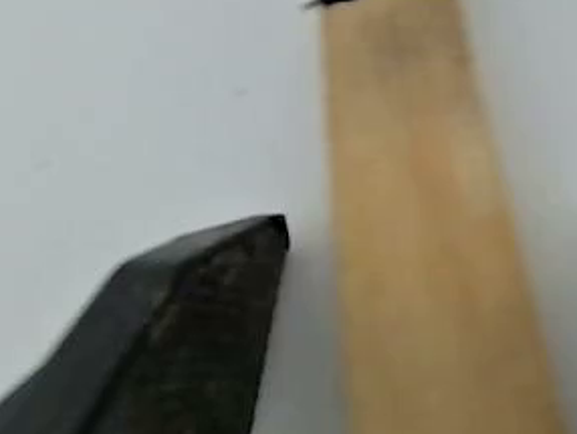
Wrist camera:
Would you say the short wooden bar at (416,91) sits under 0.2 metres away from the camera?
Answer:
yes
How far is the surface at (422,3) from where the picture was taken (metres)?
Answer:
0.103 metres
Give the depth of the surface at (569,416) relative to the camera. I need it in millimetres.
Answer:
81 millimetres
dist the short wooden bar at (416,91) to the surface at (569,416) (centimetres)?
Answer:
5.5 centimetres
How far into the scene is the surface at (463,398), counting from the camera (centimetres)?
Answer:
7.4 centimetres
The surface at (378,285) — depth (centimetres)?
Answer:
8.4 centimetres
